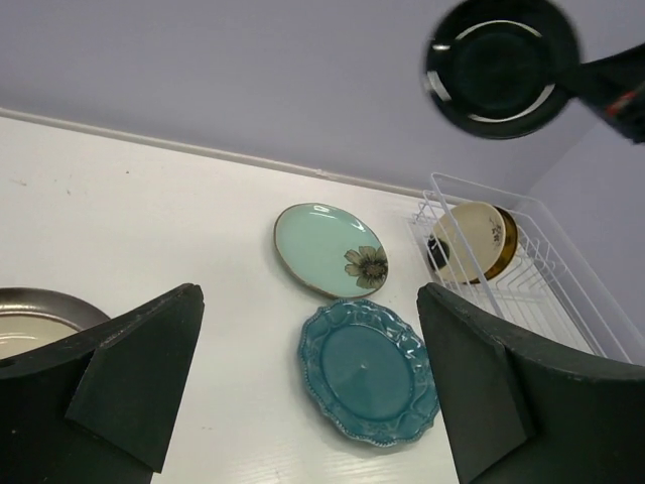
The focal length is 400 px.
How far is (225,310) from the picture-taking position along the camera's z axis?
49.8 cm

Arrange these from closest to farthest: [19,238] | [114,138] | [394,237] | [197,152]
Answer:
[19,238], [114,138], [197,152], [394,237]

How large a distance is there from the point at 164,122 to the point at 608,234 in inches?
35.37

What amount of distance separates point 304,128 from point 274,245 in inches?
9.95

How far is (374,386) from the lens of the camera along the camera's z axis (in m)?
0.506

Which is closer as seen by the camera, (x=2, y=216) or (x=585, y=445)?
(x=585, y=445)

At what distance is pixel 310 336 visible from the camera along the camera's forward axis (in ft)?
1.654

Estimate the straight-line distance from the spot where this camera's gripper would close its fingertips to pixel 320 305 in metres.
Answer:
0.424

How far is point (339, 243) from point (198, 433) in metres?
0.365

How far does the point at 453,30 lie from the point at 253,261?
0.376 m

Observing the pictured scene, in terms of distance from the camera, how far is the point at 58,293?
407mm

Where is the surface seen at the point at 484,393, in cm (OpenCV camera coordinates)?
(3.8, 3.5, 9.3)

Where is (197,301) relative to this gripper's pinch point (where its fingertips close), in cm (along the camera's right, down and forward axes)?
(-4.2, 0.4, -0.3)

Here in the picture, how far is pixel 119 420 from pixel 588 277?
3.195 feet

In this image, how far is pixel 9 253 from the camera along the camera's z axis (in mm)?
435

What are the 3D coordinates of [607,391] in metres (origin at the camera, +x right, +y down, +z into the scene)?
(0.038, 0.019, 0.052)

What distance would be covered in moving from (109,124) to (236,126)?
0.206m

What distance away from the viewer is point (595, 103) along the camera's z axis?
32.8 centimetres

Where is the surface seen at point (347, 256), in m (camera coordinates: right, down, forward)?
(0.036, 0.015, 0.650)

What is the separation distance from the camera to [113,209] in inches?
20.95

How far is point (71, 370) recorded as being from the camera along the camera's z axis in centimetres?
7.3

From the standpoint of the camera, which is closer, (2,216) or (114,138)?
(2,216)

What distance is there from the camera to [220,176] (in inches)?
26.18

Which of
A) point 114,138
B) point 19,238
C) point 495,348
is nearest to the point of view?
point 495,348

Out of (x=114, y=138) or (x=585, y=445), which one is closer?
(x=585, y=445)

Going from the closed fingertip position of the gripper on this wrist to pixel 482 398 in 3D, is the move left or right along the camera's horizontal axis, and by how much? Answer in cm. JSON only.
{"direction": "right", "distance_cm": 4.4}

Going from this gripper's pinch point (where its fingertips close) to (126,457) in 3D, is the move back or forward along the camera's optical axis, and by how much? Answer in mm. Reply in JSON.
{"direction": "back", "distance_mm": 56}
